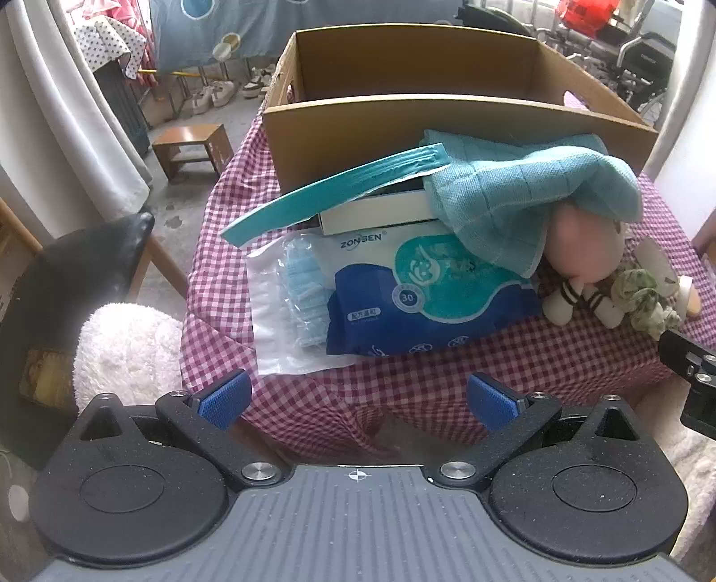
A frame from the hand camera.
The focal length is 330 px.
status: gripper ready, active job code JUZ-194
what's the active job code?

the active job code is JUZ-194.

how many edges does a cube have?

twelve edges

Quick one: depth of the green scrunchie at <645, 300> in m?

0.188

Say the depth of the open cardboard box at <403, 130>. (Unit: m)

0.216

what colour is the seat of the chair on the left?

the chair seat is black.

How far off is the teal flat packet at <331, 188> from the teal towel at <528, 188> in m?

0.111

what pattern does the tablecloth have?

a checked gingham pattern

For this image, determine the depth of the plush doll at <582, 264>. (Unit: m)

0.197

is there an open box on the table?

yes, there is

